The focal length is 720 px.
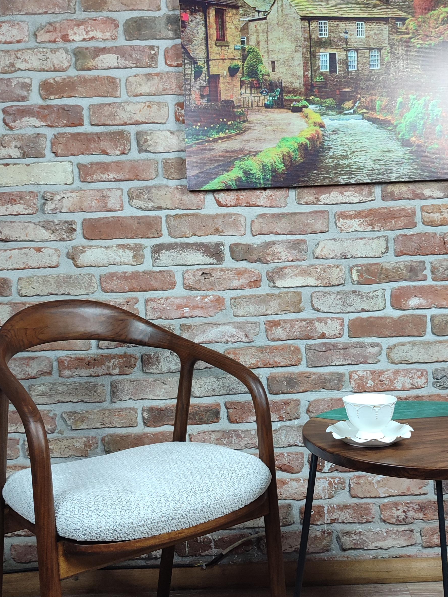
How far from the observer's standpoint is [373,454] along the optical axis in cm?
130

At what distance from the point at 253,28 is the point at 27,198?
2.54 ft

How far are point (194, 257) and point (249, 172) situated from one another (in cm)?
28

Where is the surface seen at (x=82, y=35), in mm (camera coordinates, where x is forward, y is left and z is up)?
(2024, 384, 714)

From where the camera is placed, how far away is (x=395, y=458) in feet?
4.13

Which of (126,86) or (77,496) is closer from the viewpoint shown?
(77,496)

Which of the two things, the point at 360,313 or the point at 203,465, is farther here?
the point at 360,313

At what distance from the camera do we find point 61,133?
2.04m

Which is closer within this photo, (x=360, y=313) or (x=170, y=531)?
(x=170, y=531)

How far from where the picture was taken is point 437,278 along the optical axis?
2021 millimetres

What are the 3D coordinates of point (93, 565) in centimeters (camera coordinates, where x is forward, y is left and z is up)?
(137, 25, -51)

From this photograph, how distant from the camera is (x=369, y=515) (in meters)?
2.04

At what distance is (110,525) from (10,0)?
1.45 metres

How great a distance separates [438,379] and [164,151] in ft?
3.30

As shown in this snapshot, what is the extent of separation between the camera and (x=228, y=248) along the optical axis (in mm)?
2039

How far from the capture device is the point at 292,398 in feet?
6.70

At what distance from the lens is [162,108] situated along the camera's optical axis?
203 cm

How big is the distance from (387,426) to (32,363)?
3.64ft

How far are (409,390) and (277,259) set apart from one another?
53 cm

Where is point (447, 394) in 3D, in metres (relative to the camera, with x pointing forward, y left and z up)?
(2.03, -0.64, -0.27)

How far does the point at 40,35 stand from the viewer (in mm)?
2032
